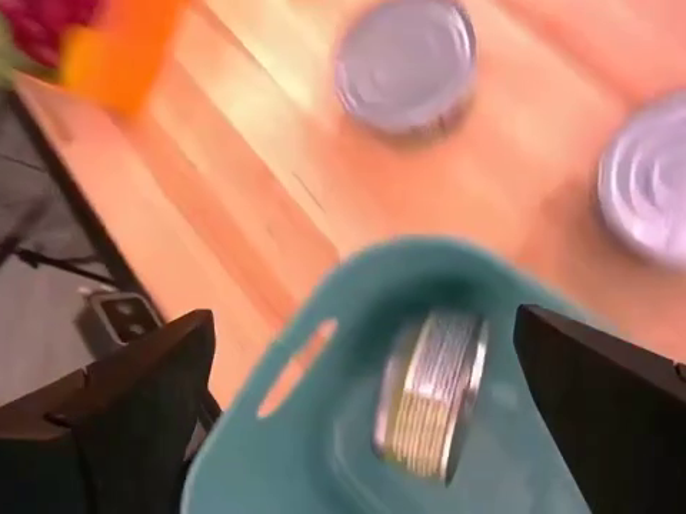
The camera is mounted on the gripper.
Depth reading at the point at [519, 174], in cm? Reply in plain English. The depth is 27.3 centimeters.
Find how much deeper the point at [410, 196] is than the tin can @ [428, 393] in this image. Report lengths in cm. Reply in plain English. By about 9.1 centimeters.
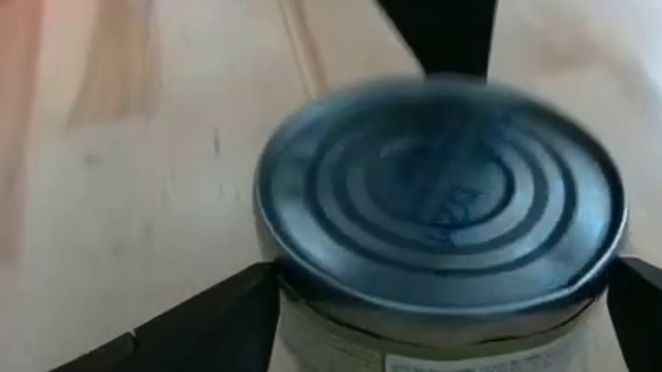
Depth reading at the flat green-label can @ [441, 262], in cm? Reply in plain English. The depth is 9.8 centimeters.
